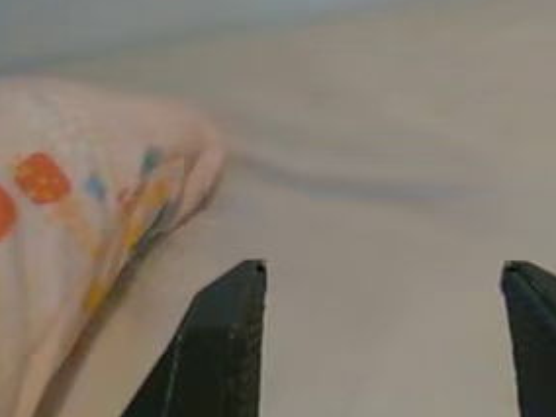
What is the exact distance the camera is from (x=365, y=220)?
1.586ft

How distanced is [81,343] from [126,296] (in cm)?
4.5

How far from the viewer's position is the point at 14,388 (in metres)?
0.327

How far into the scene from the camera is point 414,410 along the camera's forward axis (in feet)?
1.081

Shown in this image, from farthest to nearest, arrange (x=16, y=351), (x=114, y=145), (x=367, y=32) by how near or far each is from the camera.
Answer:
(x=367, y=32) > (x=114, y=145) > (x=16, y=351)

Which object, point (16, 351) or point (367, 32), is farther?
point (367, 32)

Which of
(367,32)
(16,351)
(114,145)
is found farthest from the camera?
(367,32)

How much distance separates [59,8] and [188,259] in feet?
1.744

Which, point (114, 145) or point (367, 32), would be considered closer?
point (114, 145)

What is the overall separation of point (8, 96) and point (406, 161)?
25.8 cm

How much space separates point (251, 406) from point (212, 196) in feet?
1.521

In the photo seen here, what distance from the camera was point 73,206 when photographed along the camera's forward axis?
1.307 ft

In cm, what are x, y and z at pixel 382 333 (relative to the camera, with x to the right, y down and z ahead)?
(5.0, 5.9, 38.0)

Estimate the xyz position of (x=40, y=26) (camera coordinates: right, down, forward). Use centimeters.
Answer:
(-27.1, -20.8, 91.6)

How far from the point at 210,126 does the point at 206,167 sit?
40 millimetres

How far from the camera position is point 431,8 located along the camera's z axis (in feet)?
2.674

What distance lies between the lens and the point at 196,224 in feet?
1.699

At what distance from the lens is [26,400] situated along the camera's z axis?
13.28 inches

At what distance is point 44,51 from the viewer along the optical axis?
92.6 cm

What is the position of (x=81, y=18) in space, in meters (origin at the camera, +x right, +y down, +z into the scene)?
(-0.222, -0.215, 0.907)

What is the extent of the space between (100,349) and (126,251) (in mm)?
66

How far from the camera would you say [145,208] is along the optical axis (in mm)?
476
